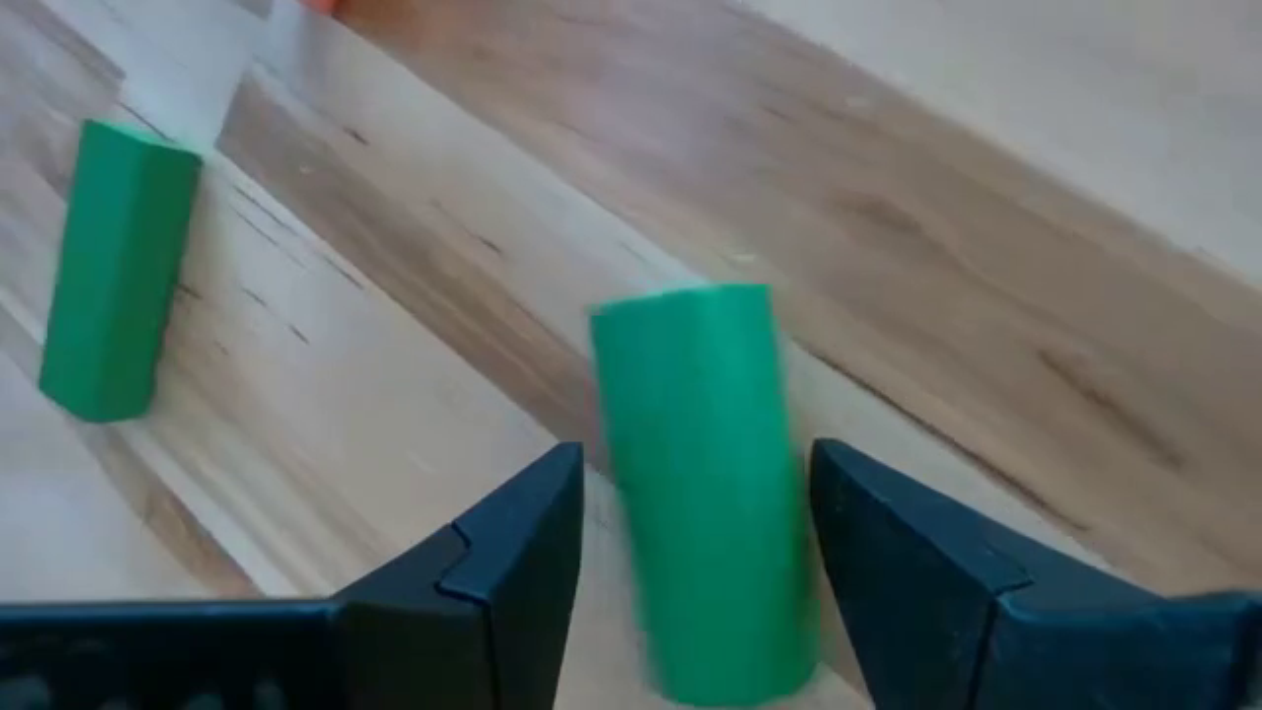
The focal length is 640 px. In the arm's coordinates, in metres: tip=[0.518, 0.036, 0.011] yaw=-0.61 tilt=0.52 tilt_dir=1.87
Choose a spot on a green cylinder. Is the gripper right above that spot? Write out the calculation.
Green cylinder: pixel (708, 496)
Where the gripper would land: (703, 465)
Error right in the picture ≈ 0.004 m
Error up in the picture ≈ -0.002 m
Picture right, in the arm's axes = (cos(yaw), sin(yaw)) = (cos(-0.61), sin(-0.61)) = (0.820, -0.573)
Picture up, in the arm's axes = (-sin(yaw), cos(yaw)) = (0.573, 0.820)
Move = error right × picture right + error up × picture up = 0.004 × (0.820, -0.573) + (-0.002) × (0.573, 0.820) = (0.002, -0.004) m
Target = tip + move = (0.518, 0.036) + (0.002, -0.004) = (0.520, 0.032) m
Distance to move = √(0.002² + (-0.004)²) = 0.004 m
Lined up (within 0.02 m)? 0.004 < 0.02, so yes
